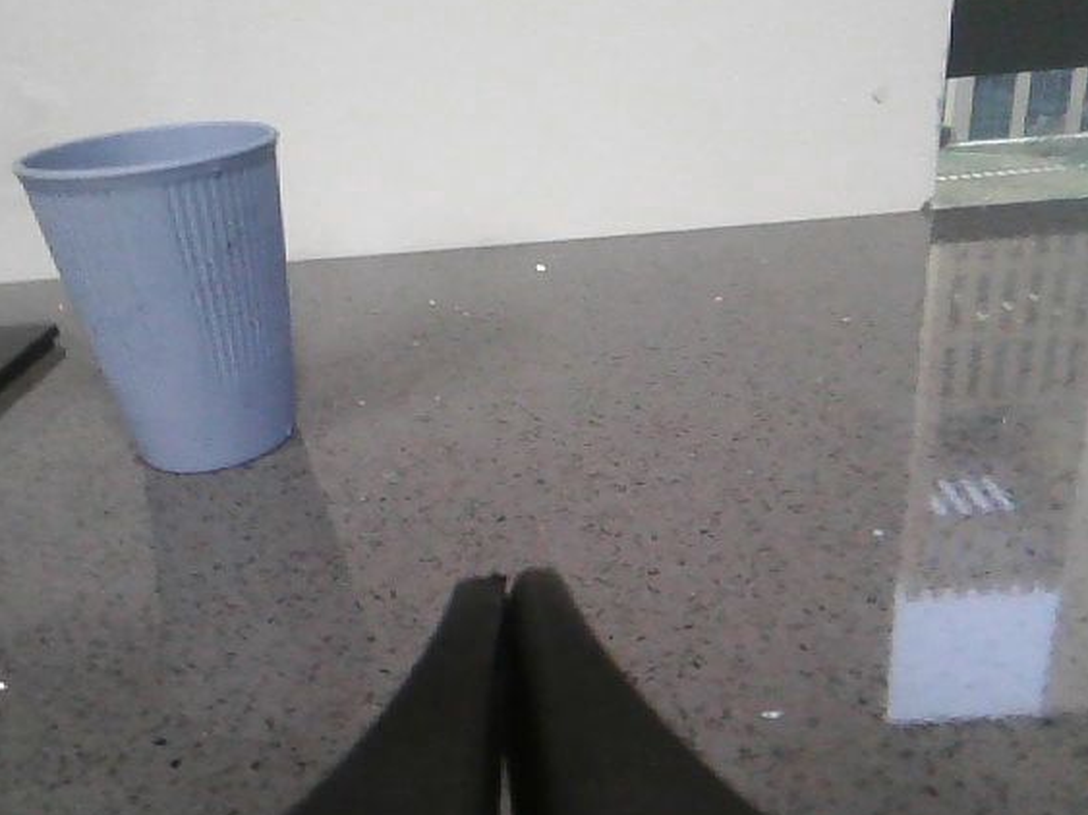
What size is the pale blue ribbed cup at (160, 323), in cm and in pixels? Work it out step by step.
Actual size ~ 12.5 cm
Edge pixels: (143, 129), (174, 470)
Apparent size = sqrt((174 - 143)**2 + (470 - 129)**2) = 342 px
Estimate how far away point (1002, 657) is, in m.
0.22
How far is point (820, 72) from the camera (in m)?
0.55
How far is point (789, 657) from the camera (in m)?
0.23
